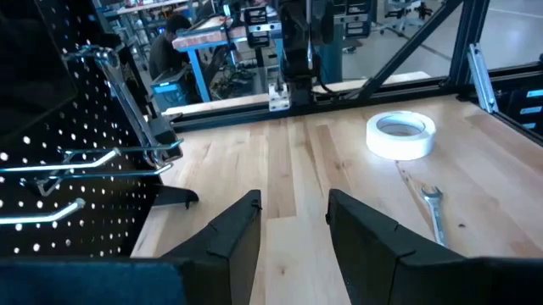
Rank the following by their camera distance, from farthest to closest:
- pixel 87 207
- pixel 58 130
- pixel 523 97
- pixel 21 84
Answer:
pixel 523 97 → pixel 87 207 → pixel 58 130 → pixel 21 84

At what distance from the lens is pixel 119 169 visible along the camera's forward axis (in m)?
0.364

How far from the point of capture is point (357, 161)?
485 mm

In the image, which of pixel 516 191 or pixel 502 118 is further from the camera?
pixel 502 118

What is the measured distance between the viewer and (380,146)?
477 millimetres

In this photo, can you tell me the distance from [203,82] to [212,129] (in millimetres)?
1385

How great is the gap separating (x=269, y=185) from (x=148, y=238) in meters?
0.204

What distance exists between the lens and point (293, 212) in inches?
15.98

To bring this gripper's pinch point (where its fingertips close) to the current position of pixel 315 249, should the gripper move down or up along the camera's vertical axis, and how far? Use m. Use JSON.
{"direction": "down", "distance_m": 0.101}

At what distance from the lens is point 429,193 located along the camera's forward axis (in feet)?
1.281

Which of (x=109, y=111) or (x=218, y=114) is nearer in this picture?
(x=109, y=111)

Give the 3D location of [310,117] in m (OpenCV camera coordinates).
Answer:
(0.087, -0.089, 0.653)

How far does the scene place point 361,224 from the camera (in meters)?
0.076

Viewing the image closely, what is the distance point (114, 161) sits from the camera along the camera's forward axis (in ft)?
1.166

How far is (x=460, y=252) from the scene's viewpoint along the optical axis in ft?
1.025

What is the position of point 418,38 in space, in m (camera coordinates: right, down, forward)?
(0.309, -0.247, 0.578)

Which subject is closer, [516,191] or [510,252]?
[510,252]

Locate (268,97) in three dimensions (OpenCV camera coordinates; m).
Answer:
(-0.013, -0.152, 0.734)

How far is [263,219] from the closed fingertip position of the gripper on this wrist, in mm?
304

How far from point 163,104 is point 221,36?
0.859 m

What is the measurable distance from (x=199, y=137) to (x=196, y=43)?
134.6 centimetres

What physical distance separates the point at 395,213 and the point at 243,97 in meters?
0.573

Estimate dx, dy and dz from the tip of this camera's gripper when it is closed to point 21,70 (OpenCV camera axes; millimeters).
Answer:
(-219, -89, 116)

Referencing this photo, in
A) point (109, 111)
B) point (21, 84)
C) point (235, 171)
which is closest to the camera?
point (21, 84)

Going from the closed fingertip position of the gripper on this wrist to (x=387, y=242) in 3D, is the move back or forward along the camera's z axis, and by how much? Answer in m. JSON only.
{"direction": "back", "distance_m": 0.045}

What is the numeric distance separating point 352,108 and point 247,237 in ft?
2.086

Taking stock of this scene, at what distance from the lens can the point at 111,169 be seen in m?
0.348
